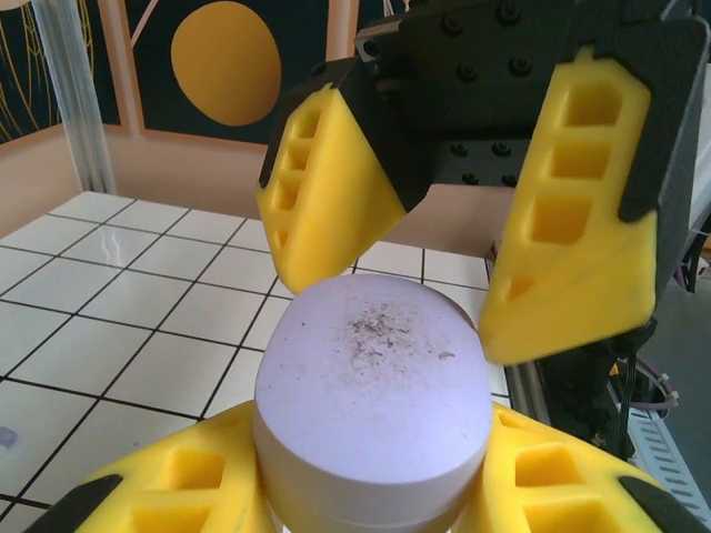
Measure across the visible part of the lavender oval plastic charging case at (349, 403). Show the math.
Real span ≈ 3.6 cm
Edges: (256, 403), (491, 403)
Span in the image = 491 - 256 = 235 px
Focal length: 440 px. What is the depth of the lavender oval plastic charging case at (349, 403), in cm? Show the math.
Distance from the camera = focal length × real span / span in the image = 440 × 3.6 / 235 = 6.7 cm
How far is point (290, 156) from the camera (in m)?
0.142
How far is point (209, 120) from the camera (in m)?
0.730
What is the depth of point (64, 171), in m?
0.744
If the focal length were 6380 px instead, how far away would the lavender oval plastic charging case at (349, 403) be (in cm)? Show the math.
Distance from the camera = focal length × real span / span in the image = 6380 × 3.6 / 235 = 97.7 cm
